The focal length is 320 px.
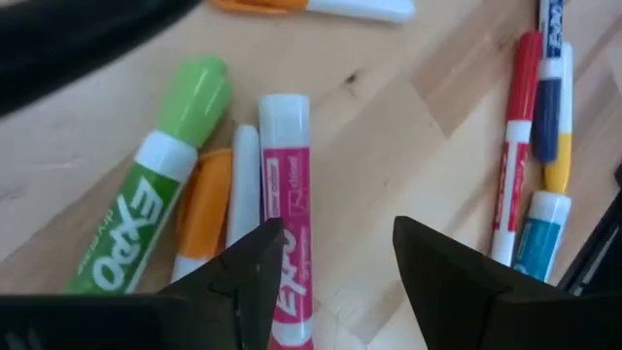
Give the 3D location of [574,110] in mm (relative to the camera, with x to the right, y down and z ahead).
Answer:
(165, -43, 197)

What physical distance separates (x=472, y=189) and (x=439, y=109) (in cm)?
4.8

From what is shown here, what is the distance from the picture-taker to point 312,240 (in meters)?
0.13

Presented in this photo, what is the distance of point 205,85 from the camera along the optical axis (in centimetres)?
10.0

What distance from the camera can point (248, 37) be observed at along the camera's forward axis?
114 mm

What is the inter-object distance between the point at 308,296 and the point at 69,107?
102 mm

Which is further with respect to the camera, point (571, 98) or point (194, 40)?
point (571, 98)

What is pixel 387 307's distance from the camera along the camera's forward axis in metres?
0.15

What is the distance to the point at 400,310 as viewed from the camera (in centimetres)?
15.7

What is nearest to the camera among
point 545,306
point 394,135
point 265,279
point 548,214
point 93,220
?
point 545,306

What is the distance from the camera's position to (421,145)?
0.495 feet

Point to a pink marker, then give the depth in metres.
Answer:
(290, 194), 0.112 metres

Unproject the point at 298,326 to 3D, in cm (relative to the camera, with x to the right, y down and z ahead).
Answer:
(-0.5, 5.6, 11.9)

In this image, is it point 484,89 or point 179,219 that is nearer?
point 179,219

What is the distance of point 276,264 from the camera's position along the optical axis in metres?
0.09

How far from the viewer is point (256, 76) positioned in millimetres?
117

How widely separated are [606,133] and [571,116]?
2.52 inches

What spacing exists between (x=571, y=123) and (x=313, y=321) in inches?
7.09
